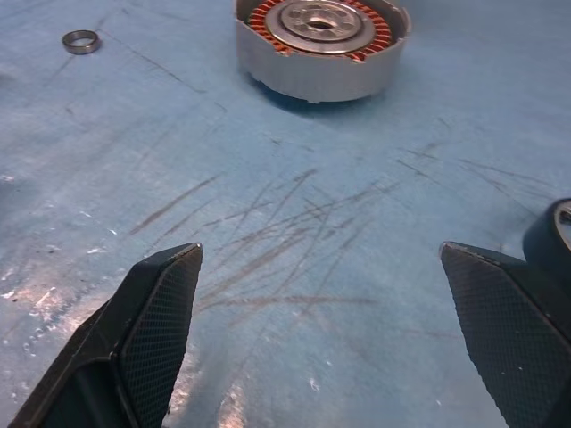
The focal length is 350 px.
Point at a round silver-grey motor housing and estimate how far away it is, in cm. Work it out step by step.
Location: (302, 60)
Endpoints: (237, 51), (401, 51)
Size in the image = 401 - 237 = 164 px
Physical size ≈ 8.6 cm
Depth = focal length * physical size / size in the image = 350 * 8.6 / 164 = 18.4 cm
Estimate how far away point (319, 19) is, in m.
0.198
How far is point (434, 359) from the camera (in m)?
0.123
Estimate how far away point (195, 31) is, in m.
0.233
